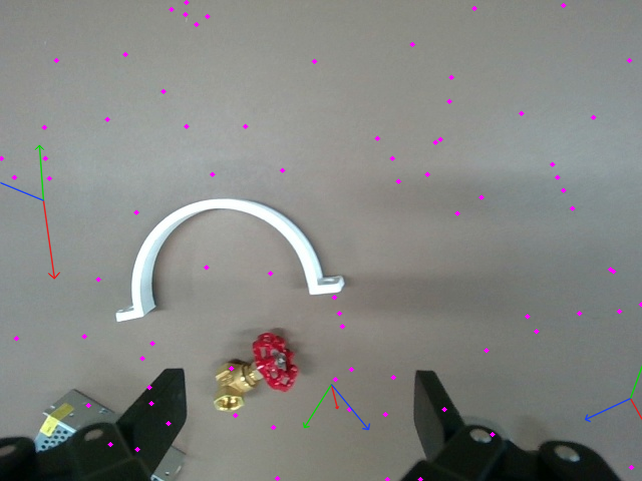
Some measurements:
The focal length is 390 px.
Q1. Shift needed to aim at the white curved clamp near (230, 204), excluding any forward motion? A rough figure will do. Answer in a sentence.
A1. In its own frame, the gripper should go toward the white curved clamp near (230, 204) by 68 mm to the left and 81 mm up.

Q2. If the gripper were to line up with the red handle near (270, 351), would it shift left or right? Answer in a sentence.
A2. With the gripper as reference, the red handle near (270, 351) sits to the left.

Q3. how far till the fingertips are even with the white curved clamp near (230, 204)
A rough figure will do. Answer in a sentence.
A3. In the gripper's forward direction, the gap from the tips to the white curved clamp near (230, 204) measures 166 mm.

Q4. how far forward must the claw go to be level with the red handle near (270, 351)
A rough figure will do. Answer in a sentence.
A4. The remaining forward travel before the fingers are even with the red handle near (270, 351) is 159 mm.

